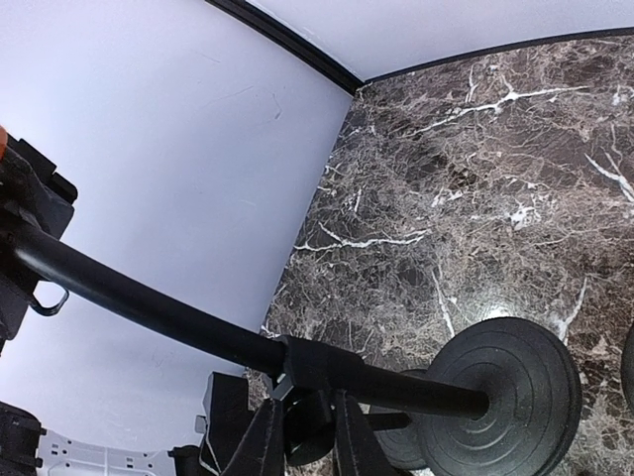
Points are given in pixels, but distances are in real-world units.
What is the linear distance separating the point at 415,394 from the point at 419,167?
0.36 m

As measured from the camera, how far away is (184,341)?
9.7 cm

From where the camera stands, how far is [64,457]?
0.949 ft

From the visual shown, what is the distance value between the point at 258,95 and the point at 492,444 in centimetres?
62.2

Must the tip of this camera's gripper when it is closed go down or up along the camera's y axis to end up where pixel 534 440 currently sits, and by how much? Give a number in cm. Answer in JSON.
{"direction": "down", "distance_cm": 5.4}

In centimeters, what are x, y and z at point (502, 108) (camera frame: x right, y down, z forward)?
(23.8, -15.9, 34.7)

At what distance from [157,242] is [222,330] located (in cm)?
49.9

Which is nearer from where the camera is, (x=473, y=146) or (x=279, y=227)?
(x=473, y=146)

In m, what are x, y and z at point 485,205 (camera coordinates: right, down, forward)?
(0.193, -0.036, 0.334)

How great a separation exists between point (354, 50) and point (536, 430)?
2.095 ft

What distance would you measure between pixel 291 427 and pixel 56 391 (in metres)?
0.65

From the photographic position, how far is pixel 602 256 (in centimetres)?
21.4

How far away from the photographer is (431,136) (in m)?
0.43

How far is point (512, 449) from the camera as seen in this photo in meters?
0.14

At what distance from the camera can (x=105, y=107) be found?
46.4cm

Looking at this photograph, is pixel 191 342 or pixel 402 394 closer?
pixel 191 342

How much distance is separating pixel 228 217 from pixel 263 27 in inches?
14.60

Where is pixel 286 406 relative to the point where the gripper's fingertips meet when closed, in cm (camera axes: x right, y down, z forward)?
(-0.7, 0.0, 0.4)

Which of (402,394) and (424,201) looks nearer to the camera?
(402,394)

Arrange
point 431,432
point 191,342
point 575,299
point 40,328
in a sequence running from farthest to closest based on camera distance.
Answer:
1. point 40,328
2. point 575,299
3. point 431,432
4. point 191,342

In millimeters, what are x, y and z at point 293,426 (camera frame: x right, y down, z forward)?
(-4, 46, 75)

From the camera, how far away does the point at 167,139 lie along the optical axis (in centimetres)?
52.7

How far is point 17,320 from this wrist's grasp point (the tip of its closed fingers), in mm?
120

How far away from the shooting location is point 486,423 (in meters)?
0.16

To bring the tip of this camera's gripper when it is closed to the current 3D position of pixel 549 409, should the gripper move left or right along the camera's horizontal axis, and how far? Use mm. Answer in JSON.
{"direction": "right", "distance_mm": 125}

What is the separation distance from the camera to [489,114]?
14.22 inches

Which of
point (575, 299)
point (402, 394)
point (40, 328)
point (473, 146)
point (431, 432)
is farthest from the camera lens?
point (40, 328)
